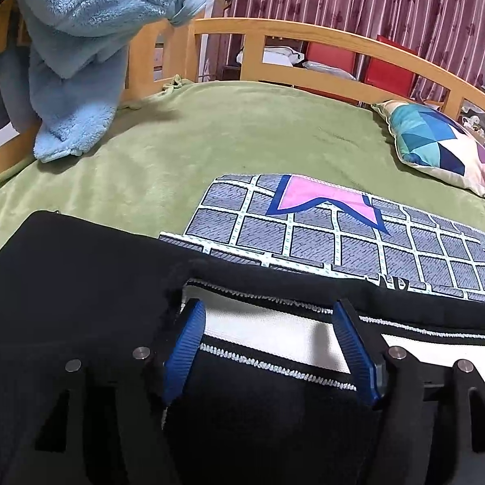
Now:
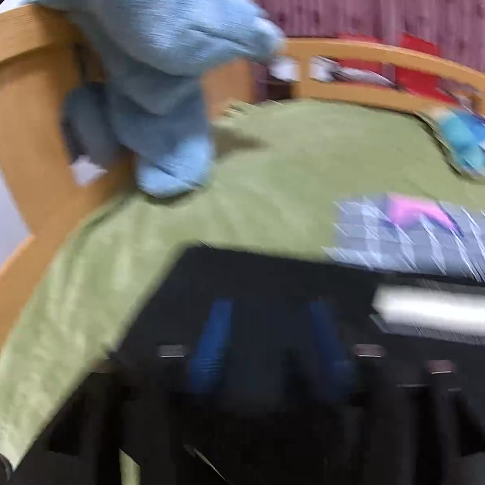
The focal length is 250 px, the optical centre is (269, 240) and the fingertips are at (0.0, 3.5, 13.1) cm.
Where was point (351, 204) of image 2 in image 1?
[236, 182]
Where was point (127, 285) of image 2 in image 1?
out of view
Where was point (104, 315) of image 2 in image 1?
out of view
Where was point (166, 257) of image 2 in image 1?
[22, 222]
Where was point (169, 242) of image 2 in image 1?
[33, 208]
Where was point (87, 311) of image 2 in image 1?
out of view
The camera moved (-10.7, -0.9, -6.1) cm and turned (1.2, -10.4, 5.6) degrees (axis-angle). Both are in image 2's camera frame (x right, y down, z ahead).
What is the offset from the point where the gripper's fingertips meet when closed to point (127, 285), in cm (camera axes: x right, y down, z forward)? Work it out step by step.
Same point in image 1: out of view, so can't triangulate
Estimated depth ≈ 23.7 cm
Right of the camera ≈ -15.4 cm
Down from the camera ≈ 5.0 cm
From the fingertips = (right, down, depth) − fingertips = (-15.4, 5.0, 23.7) − (0.0, 3.5, 13.1) = (-15.4, 1.5, 10.6) cm
Is that point where the fingertips would close? no
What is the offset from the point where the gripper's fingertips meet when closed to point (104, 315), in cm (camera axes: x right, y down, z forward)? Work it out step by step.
Same point in image 1: out of view, so can't triangulate
Estimated depth ≈ 20.8 cm
Right of the camera ≈ -16.9 cm
Down from the camera ≈ 7.7 cm
From the fingertips = (right, down, depth) − fingertips = (-16.9, 7.7, 20.8) − (0.0, 3.5, 13.1) = (-16.9, 4.2, 7.7) cm
Is that point where the fingertips would close? no
